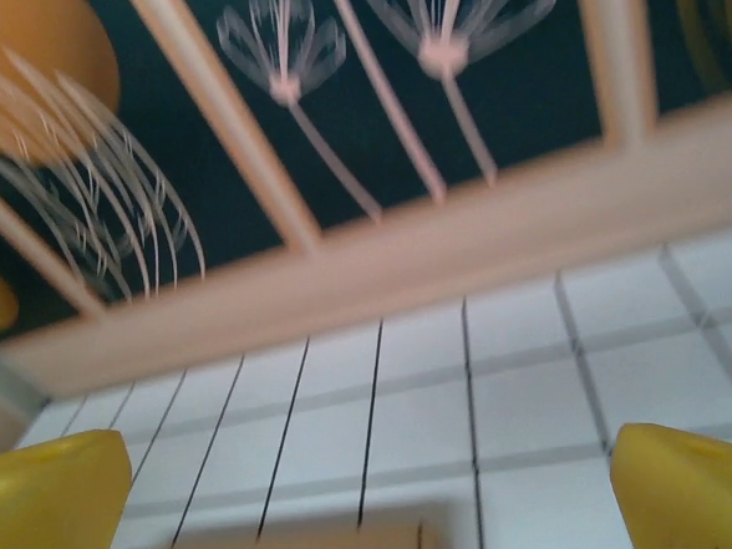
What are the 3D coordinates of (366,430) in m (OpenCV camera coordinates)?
(0.000, 0.150, 0.473)

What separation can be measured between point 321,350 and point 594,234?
33.1 cm

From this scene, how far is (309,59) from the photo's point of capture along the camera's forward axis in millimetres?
445

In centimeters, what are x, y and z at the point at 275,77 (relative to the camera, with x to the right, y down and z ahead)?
(-8.5, -18.5, 45.8)

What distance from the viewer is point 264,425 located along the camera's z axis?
0.537 metres

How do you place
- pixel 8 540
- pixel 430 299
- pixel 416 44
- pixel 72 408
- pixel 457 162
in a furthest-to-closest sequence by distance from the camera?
pixel 72 408, pixel 430 299, pixel 457 162, pixel 416 44, pixel 8 540

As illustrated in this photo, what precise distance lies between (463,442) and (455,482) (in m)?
0.036

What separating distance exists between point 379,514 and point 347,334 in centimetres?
23.3

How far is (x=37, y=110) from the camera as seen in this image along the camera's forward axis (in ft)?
1.652

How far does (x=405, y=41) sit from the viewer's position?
428 millimetres

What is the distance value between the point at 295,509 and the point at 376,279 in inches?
10.52

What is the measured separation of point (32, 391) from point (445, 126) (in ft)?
2.643

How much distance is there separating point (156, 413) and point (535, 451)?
19.07 inches

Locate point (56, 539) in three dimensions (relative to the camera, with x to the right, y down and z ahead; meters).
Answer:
(-0.047, 0.040, 0.073)

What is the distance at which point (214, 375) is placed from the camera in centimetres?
64.9

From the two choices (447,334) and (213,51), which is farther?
(447,334)

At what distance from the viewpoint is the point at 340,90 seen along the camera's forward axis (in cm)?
45.9

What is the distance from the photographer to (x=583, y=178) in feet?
1.599

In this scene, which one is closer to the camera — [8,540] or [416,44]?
[8,540]

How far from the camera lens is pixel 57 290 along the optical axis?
0.670 m

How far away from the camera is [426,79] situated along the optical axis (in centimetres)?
44.5

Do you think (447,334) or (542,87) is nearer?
(542,87)

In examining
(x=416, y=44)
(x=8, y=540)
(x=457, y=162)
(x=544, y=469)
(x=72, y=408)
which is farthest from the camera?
(x=72, y=408)
